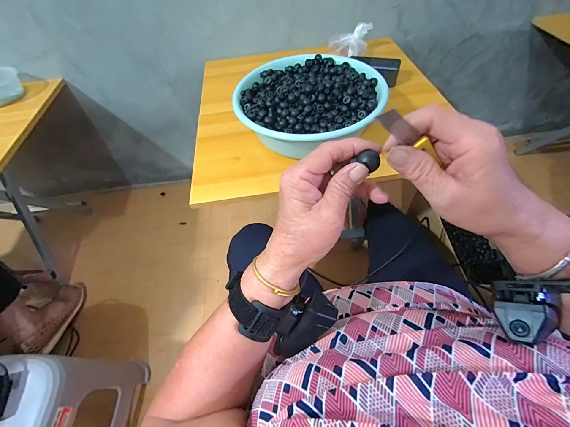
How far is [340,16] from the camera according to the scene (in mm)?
775

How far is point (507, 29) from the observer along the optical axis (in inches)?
31.26

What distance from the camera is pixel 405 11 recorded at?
0.772 metres

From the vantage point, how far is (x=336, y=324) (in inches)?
10.94

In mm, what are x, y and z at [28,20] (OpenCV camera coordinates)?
(-673, -508, 721)

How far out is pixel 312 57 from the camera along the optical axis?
0.598 metres

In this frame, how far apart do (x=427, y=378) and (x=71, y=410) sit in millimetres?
680

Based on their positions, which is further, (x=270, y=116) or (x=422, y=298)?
(x=270, y=116)

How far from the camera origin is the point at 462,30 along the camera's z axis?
794 mm

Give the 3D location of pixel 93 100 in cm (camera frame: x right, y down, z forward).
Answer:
(-61.8, -36.6, 88.7)

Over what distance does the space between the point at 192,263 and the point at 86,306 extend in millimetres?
349

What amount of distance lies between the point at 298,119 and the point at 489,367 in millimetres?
435

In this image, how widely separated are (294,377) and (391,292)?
17.4cm

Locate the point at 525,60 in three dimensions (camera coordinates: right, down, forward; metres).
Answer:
(0.759, -0.482, 0.866)

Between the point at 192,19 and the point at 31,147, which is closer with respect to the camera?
the point at 192,19

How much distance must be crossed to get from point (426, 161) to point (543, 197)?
4.161 feet

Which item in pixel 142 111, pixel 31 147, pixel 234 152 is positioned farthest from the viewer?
pixel 31 147

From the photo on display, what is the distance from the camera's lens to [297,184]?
0.209 m

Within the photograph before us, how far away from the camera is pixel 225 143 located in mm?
594

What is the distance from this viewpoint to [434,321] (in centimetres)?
25.1

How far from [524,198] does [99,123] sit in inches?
45.81

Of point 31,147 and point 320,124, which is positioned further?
point 31,147

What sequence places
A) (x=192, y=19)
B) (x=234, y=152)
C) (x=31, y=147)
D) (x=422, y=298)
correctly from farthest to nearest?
(x=31, y=147) → (x=192, y=19) → (x=234, y=152) → (x=422, y=298)
